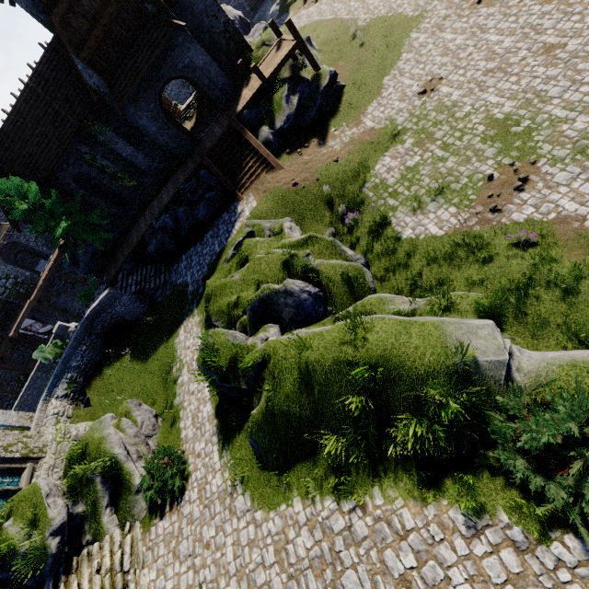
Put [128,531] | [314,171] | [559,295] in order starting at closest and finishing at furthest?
1. [559,295]
2. [128,531]
3. [314,171]

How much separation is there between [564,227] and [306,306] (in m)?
8.37

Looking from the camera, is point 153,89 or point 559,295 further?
point 153,89

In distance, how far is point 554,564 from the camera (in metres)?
4.87

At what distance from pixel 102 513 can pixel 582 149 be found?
824 inches

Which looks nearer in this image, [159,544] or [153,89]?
[159,544]

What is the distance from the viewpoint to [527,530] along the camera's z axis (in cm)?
518

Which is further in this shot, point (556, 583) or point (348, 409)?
point (348, 409)

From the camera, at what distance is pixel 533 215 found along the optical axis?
9555mm

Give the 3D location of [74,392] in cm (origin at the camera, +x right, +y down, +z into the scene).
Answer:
(-1465, 652, 1958)

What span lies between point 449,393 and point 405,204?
9106 mm

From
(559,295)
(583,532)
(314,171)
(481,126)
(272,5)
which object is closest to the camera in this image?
(583,532)

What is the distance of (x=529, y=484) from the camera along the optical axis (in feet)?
18.0

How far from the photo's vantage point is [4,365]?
3112cm

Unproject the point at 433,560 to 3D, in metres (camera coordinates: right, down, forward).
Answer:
(2.64, 5.08, 5.61)

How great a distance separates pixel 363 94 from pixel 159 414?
21535 mm

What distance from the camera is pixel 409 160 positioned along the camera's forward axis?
45.0 feet

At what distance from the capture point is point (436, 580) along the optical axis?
216 inches

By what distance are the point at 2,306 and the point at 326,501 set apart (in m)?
43.5

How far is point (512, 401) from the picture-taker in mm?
5855

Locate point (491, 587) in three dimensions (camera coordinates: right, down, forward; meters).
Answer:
(3.42, 5.08, 5.11)

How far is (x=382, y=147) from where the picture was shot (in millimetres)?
15211

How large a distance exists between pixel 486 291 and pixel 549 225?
2879 millimetres
